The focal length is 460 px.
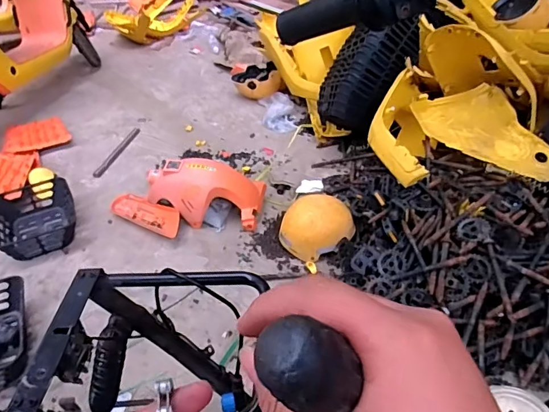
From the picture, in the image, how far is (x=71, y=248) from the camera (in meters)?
1.702

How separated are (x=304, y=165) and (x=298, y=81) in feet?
1.820

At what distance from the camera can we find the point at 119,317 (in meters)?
0.684

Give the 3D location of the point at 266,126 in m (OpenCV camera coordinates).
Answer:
(-0.044, -0.426, 2.442)

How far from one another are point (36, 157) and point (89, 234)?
0.722m

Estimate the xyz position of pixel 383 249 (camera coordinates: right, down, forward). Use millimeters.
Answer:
(344, 137, 1448)

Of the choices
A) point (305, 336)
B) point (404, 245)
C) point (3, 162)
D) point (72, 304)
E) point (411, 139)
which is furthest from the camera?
point (3, 162)

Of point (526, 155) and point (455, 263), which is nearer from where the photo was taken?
point (455, 263)

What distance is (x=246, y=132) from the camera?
2.413 metres

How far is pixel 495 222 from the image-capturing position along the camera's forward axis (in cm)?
135.7

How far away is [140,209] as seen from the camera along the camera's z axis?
183.7 cm

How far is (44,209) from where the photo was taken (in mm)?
1905

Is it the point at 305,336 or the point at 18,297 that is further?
the point at 18,297

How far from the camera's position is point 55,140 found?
7.591 ft

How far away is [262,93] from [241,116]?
0.203 meters

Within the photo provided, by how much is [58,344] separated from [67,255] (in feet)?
4.139

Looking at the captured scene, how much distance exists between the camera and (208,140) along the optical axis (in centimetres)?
235.0

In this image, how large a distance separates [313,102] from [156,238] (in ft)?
3.751

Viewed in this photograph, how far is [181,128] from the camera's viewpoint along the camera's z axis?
2.483m

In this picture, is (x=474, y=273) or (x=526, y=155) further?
(x=526, y=155)

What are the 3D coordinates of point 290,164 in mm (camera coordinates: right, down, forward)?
(76, -192, 2123)

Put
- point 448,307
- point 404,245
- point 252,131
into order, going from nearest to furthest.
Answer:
point 448,307 → point 404,245 → point 252,131

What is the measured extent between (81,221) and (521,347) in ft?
5.175
